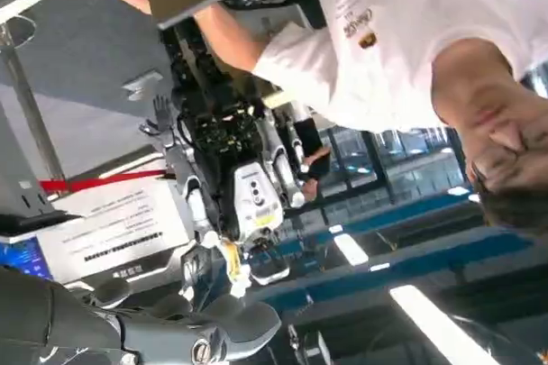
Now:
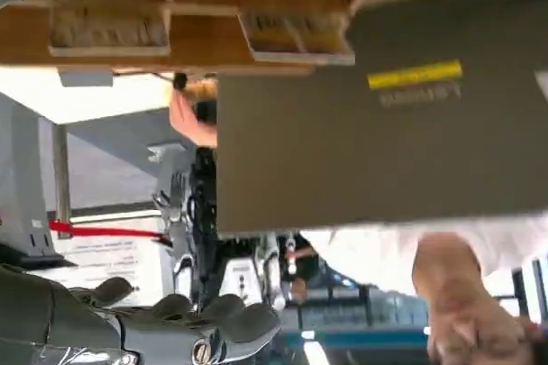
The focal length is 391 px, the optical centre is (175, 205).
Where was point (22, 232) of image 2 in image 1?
[13, 196]
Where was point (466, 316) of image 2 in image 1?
[504, 121]
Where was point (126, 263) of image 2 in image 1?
[142, 213]
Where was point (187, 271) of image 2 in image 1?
[196, 193]
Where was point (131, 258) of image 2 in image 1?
[145, 206]
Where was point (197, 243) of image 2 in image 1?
[199, 163]
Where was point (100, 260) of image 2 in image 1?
[116, 217]
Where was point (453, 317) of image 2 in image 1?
[488, 129]
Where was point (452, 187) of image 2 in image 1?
out of view
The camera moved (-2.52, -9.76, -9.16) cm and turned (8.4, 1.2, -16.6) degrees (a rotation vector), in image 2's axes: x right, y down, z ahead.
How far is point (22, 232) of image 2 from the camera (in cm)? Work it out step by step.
Match in image 1: (13, 196)
Lens distortion: small
Corrected for the turn = (13, 196) rotated by (-8.4, -1.2, 16.6) degrees = (5, 205)
Shift in y = 205 - 232 = -27 px
Pixels from centre = 205 - 205 = 0 px
Depth = (focal length · move down - pixels from centre · move ahead) / shift = (391 · (-9.76) - 0 · (-9.16)) / (-27) = (-3816.16 - 0) / (-27) = -3816.16 / (-27) = 141.3 cm
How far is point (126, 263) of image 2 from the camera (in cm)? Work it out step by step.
Match in image 1: (142, 213)
Lens distortion: small
Corrected for the turn = (142, 213) rotated by (-8.4, -1.2, 16.6) degrees = (124, 259)
Shift in y = 259 - 263 = -4 px, too small to triangulate
Depth by eye ≈ 813.4 cm
